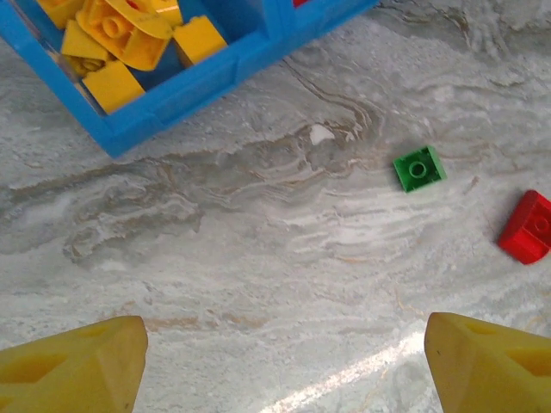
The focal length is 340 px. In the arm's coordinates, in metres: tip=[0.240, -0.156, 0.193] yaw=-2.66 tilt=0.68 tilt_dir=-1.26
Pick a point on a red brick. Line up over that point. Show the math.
Red brick: pixel (527, 225)
Going straight down, the gripper lands at: (253, 301)
Offset right in the image ~ 0.238 m
Offset up in the image ~ 0.062 m
Image right, in the arm's axes = (cos(yaw), sin(yaw)) = (cos(-2.66), sin(-2.66)) = (-0.886, -0.463)
Image up, in the arm's axes = (-sin(yaw), cos(yaw)) = (0.463, -0.886)
Move = offset right * image right + offset up * image up = 0.238 * (-0.886, -0.463) + 0.062 * (0.463, -0.886) = (-0.182, -0.165) m
New position = tip + move = (0.240, -0.156) + (-0.182, -0.165) = (0.058, -0.321) m
Length of the move = sqrt((-0.182)**2 + (-0.165)**2) = 0.246 m
Already lined up (within 0.02 m)? 0.246 >= 0.02, so no
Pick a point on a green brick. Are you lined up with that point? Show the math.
Green brick: pixel (419, 168)
Going straight down, the gripper lands at: (253, 301)
Offset right in the image ~ 0.139 m
Offset up in the image ~ 0.109 m
Image right, in the arm's axes = (cos(yaw), sin(yaw)) = (cos(-2.66), sin(-2.66)) = (-0.886, -0.463)
Image up, in the arm's axes = (-sin(yaw), cos(yaw)) = (0.463, -0.886)
Move = offset right * image right + offset up * image up = 0.139 * (-0.886, -0.463) + 0.109 * (0.463, -0.886) = (-0.073, -0.161) m
New position = tip + move = (0.240, -0.156) + (-0.073, -0.161) = (0.167, -0.317) m
Length of the move = sqrt((-0.073)**2 + (-0.161)**2) = 0.177 m
Lined up (within 0.02 m)? 0.177 >= 0.02, so no
